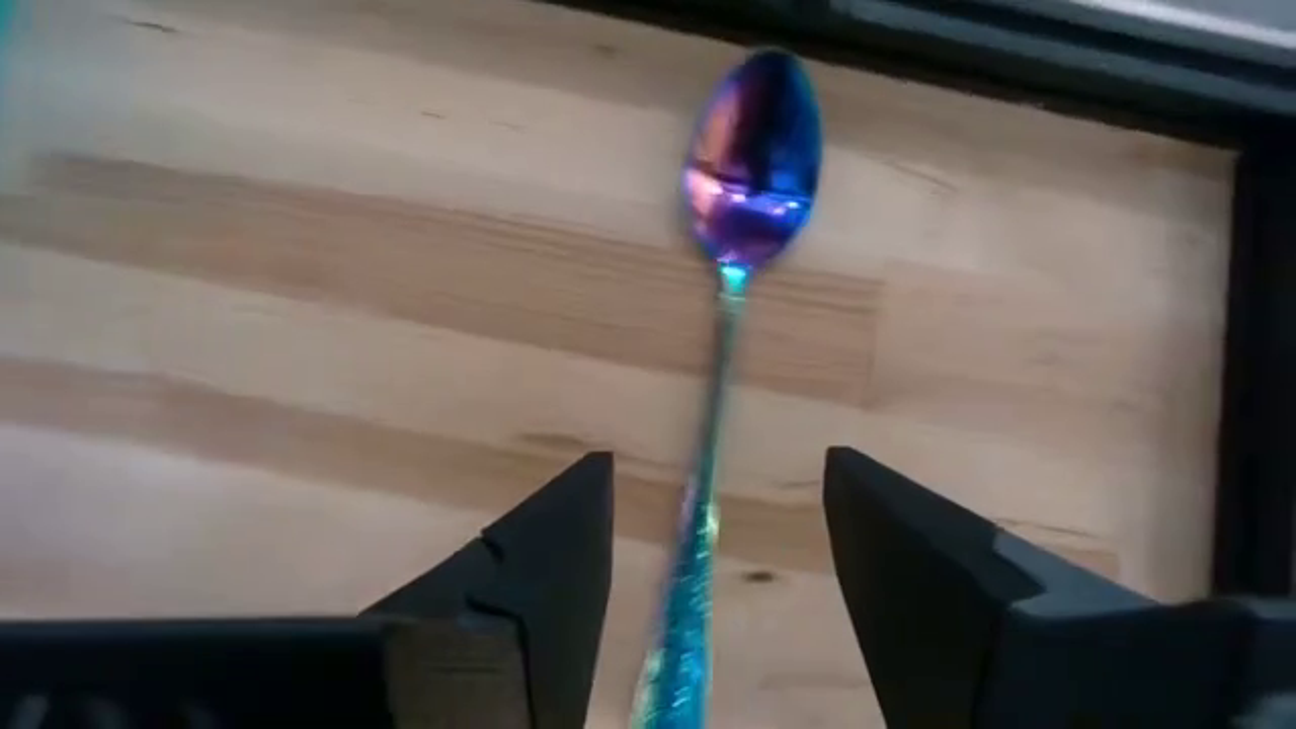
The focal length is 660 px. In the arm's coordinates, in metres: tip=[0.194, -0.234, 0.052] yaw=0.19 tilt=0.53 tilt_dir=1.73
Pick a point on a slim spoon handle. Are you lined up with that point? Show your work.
Slim spoon handle: at (673, 691)
Spot straight below the gripper: (694, 476)
Error right in the picture ~ -0.005 m
Error up in the picture ~ -0.055 m
Picture right, in the arm's axes = (cos(yaw), sin(yaw)) = (cos(0.19), sin(0.19)) = (0.982, 0.189)
Picture up, in the arm's axes = (-sin(yaw), cos(yaw)) = (-0.189, 0.982)
Move = error right * picture right + error up * picture up = -0.005 * (0.982, 0.189) + (-0.055) * (-0.189, 0.982) = (0.005, -0.055) m
Goal = tip + move = (0.194, -0.234) + (0.005, -0.055) = (0.199, -0.289) m
Length of the move = sqrt(0.005**2 + (-0.055)**2) = 0.055 m
Lined up (within 0.02 m)? 0.055 >= 0.02, so no
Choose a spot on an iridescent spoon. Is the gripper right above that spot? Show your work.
Iridescent spoon: at (758, 140)
Spot straight below the gripper: (694, 476)
Error right in the picture ~ 0.016 m
Error up in the picture ~ 0.087 m
Picture right, in the arm's axes = (cos(yaw), sin(yaw)) = (cos(0.19), sin(0.19)) = (0.982, 0.189)
Picture up, in the arm's axes = (-sin(yaw), cos(yaw)) = (-0.189, 0.982)
Move = error right * picture right + error up * picture up = 0.016 * (0.982, 0.189) + 0.087 * (-0.189, 0.982) = (-0.001, 0.088) m
Goal = tip + move = (0.194, -0.234) + (-0.001, 0.088) = (0.193, -0.146) m
Length of the move = sqrt((-0.001)**2 + 0.088**2) = 0.088 m
Lined up (within 0.02 m)? 0.088 >= 0.02, so no
